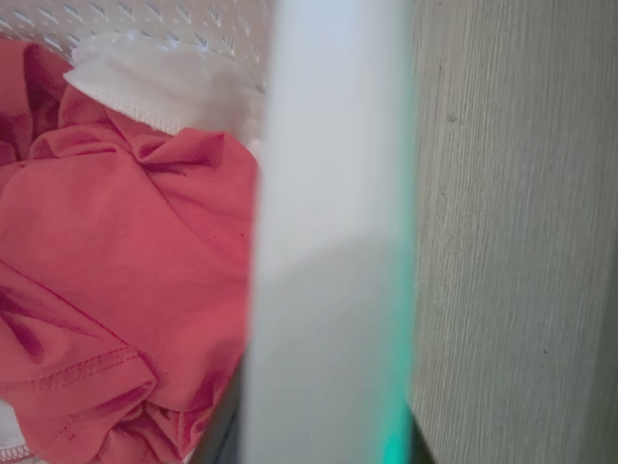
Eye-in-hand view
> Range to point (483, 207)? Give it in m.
0.243 meters
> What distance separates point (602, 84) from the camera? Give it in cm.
23.1 centimeters
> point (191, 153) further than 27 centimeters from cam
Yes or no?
no
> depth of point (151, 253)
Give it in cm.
14.1 centimeters
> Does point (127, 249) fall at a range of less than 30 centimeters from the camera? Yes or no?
yes
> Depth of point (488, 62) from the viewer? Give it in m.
0.243 meters
